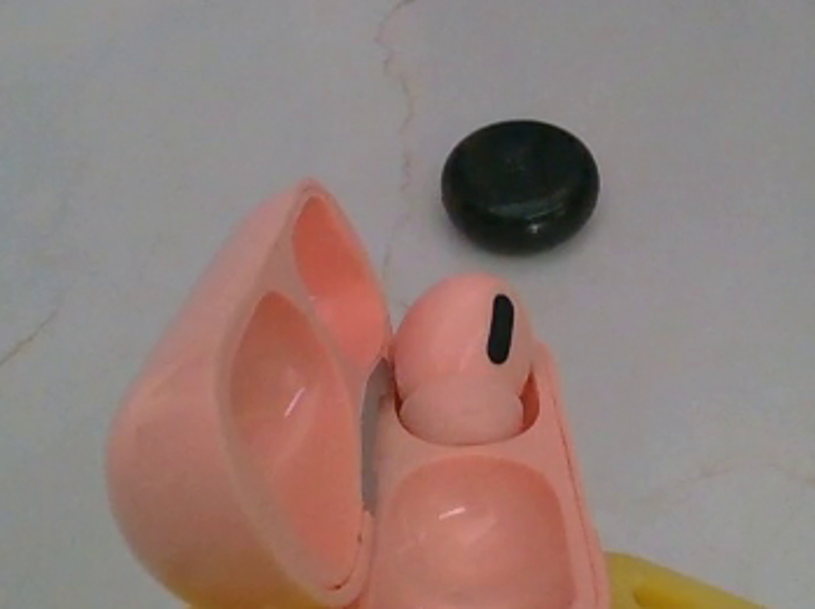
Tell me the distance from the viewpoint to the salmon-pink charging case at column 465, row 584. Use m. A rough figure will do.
0.07
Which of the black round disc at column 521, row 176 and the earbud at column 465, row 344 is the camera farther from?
black round disc
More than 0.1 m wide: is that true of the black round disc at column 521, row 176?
no
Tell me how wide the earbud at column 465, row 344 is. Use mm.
14
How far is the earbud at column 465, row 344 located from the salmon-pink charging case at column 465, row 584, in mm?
27
